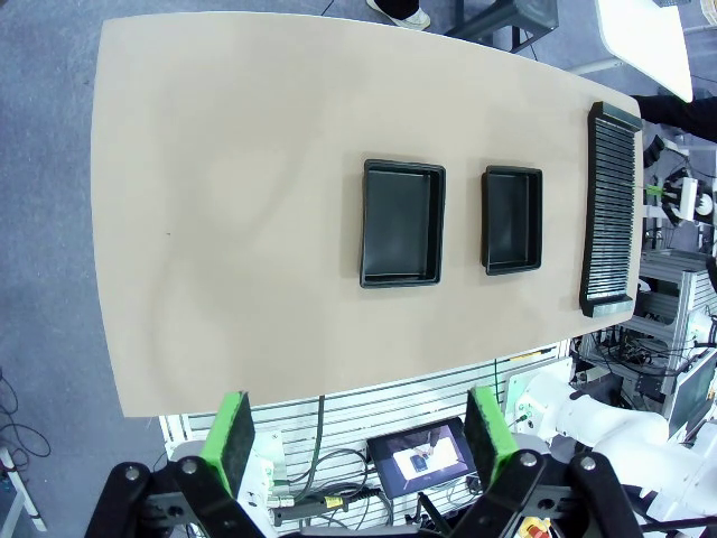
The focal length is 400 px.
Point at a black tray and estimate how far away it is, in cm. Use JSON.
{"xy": [404, 193], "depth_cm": 62.7}
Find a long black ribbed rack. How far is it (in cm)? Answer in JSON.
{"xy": [613, 128], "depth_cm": 76.0}
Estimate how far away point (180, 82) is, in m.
0.476
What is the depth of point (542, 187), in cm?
69.8
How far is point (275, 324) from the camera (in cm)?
58.8
